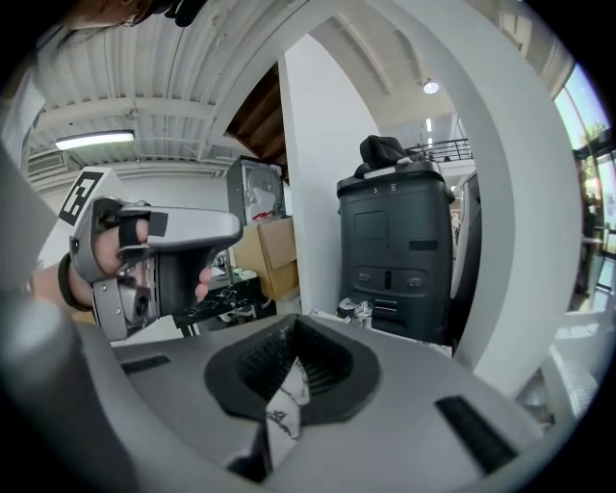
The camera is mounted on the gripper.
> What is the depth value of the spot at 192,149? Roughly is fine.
194 centimetres.
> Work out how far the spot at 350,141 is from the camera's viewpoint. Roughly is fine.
126 centimetres.
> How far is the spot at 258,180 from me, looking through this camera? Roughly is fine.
154 centimetres.
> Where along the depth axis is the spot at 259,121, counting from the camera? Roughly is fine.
162 centimetres.
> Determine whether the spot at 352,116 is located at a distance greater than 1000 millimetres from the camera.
Yep.
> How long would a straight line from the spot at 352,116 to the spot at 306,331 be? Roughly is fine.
218 centimetres.
